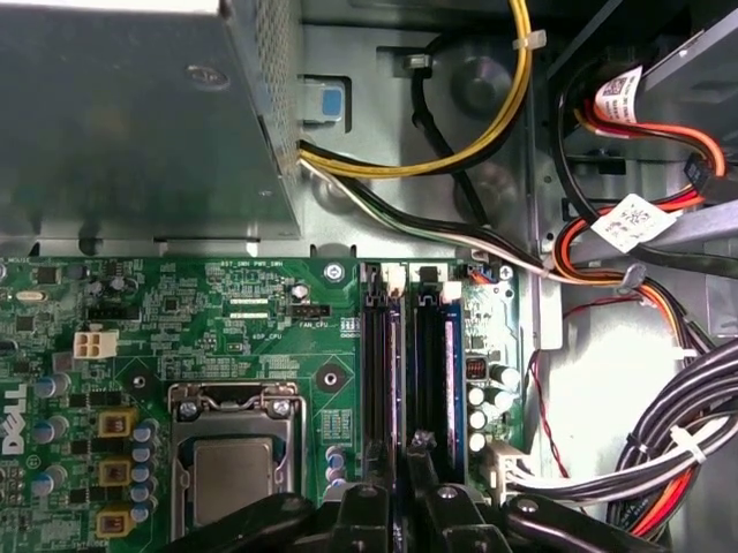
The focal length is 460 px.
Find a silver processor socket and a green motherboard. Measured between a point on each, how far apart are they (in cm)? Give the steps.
Silver processor socket: at (234, 472), depth ≈ 17.4 cm
Green motherboard: at (231, 334), depth ≈ 18.4 cm
Offset in the image plane ≈ 5.2 cm
Depth offset = 18.4 - 17.4 = 1.0 cm
Straight-line distance = √(offset in the image plane² + depth offset²) = √(5.2² + 1.0²) = 5.3 cm
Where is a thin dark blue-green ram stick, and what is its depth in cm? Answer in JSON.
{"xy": [452, 380], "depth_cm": 17.2}
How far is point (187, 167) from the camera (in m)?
0.099
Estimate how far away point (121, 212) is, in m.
0.142
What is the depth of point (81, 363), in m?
0.176
